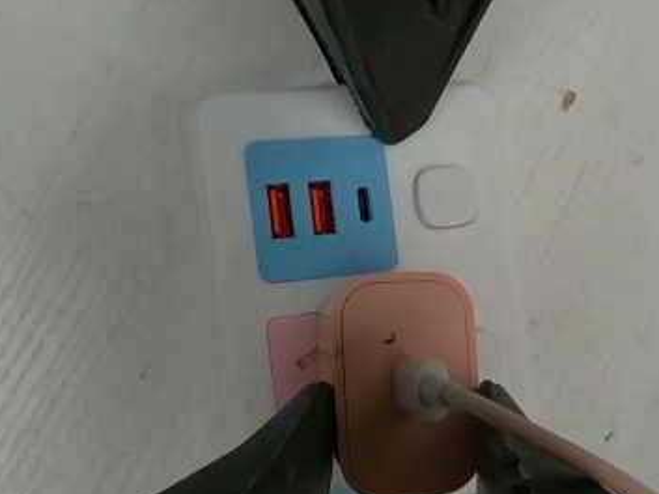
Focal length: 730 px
From the viewpoint of this photo, point (400,110) is 17 cm away.
The estimated distance from point (2,127) to point (495,185) is 13 cm.
The picture puts point (495,185) at a depth of 19 cm.
Point (208,487) is at a depth of 9 cm.
The camera is separated from point (2,127) by 20 cm.
In terms of distance to the camera, between point (467,364) and point (191,336) the larger belongs to point (191,336).
In camera coordinates, point (312,493) has a depth of 12 cm.
